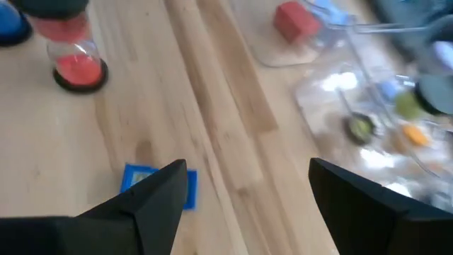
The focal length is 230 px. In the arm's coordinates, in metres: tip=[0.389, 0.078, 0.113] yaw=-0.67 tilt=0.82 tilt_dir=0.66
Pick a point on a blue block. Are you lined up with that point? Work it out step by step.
Blue block: pixel (192, 190)
Where the gripper would land if it went straight down: (210, 199)
Offset right in the image ~ -0.020 m
Offset up in the image ~ 0.006 m
Image right, in the arm's axes = (cos(yaw), sin(yaw)) = (cos(-0.67), sin(-0.67)) = (0.784, -0.621)
Image up, in the arm's axes = (-sin(yaw), cos(yaw)) = (0.621, 0.784)
Move = offset right * image right + offset up * image up = -0.020 * (0.784, -0.621) + 0.006 * (0.621, 0.784) = (-0.012, 0.017) m
Goal = tip + move = (0.389, 0.078) + (-0.012, 0.017) = (0.377, 0.095) m
Distance to move = sqrt((-0.012)**2 + 0.017**2) = 0.021 m
Lined up (within 0.02 m)? 0.021 >= 0.02, so no
